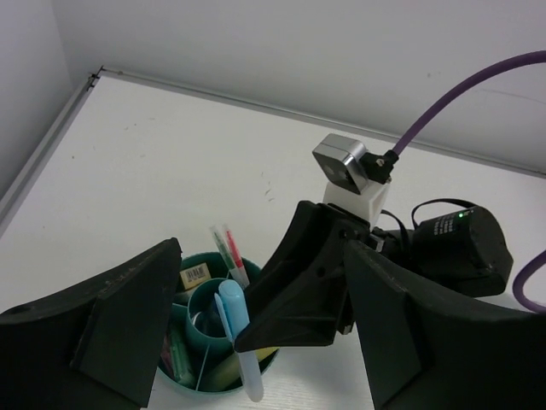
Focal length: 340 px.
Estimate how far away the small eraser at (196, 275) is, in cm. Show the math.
True span ≈ 3.0 cm
Opposite edges: (182, 281), (208, 271)
Apparent span = √((208 - 182)² + (281 - 271)²) = 28 px
Distance = focal length × true span / apparent span = 340 × 3.0 / 28 = 36.4 cm
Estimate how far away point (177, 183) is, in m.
0.555
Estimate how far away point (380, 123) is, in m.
0.823
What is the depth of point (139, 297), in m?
0.106
